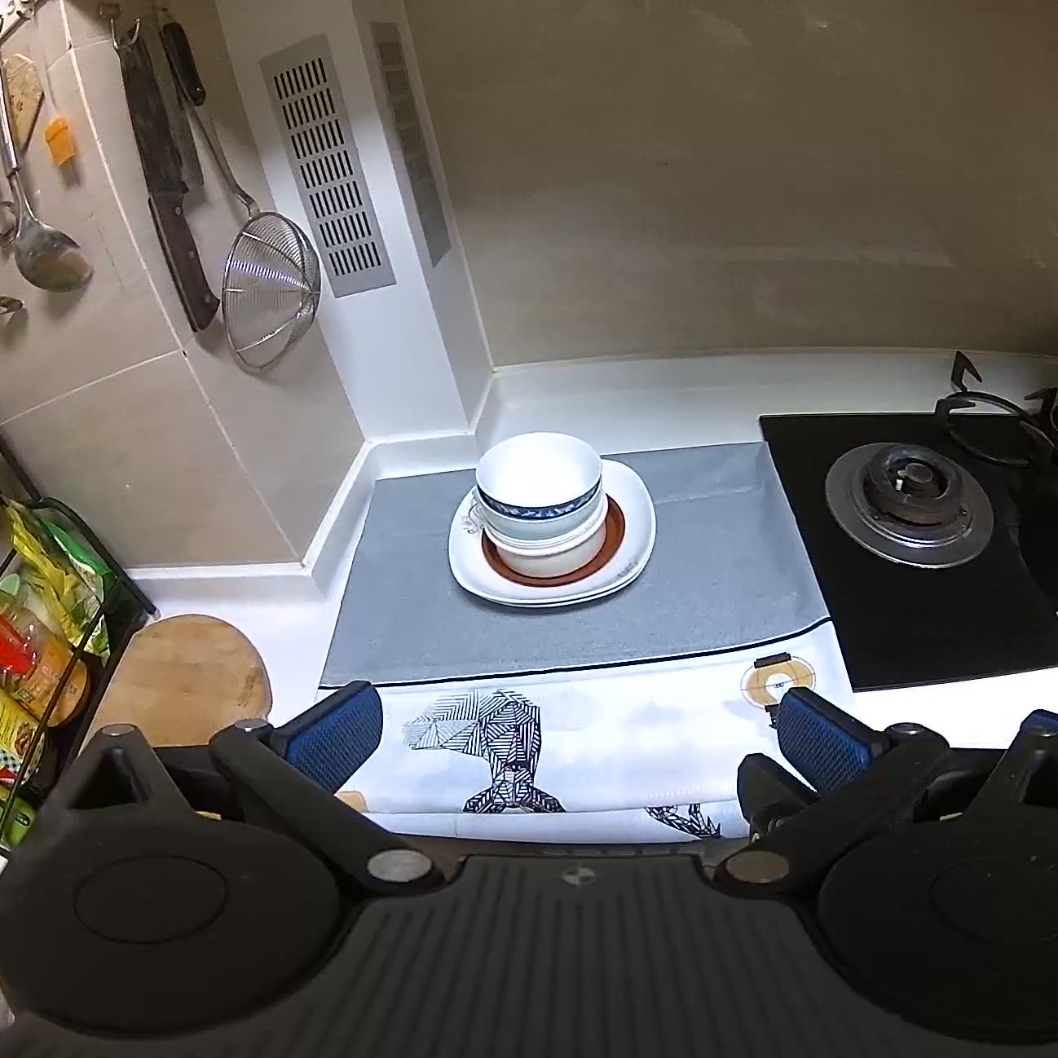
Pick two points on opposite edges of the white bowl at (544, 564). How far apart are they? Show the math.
True span ≈ 9.6 cm
Opposite edges: (504, 561), (602, 545)
Span in pixels = sqrt((602 - 504)^2 + (561 - 545)^2) = 99 px
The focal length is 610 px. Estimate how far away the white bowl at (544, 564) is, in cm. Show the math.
Distance from the camera = focal length * true span / span in pixels = 610 * 9.6 / 99 = 59.2 cm
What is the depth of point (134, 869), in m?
0.049
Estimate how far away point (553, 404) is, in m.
0.849
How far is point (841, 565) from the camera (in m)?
0.577
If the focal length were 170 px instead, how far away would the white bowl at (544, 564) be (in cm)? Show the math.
Distance from the camera = focal length * true span / span in pixels = 170 * 9.6 / 99 = 16.5 cm
